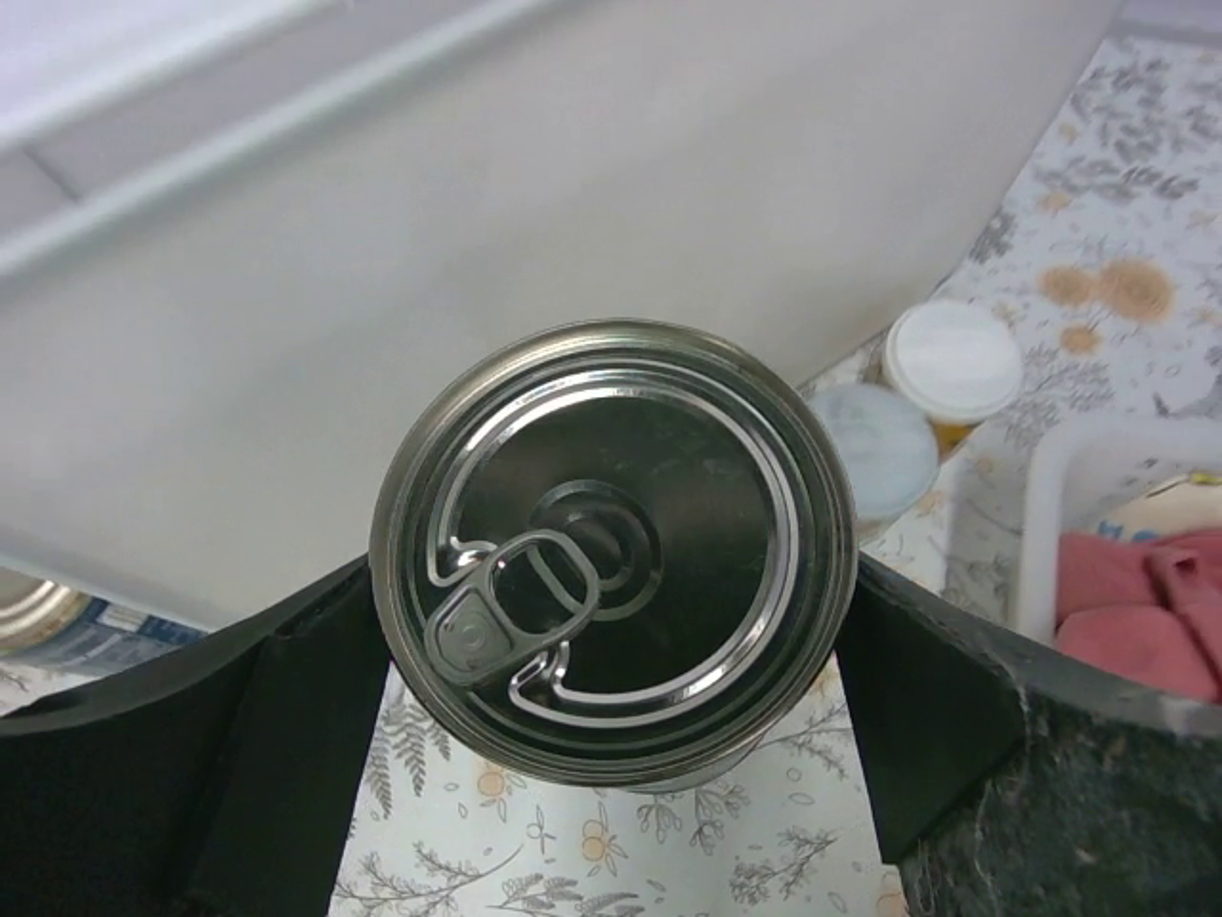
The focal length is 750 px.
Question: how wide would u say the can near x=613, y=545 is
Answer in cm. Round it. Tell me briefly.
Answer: About 8 cm.

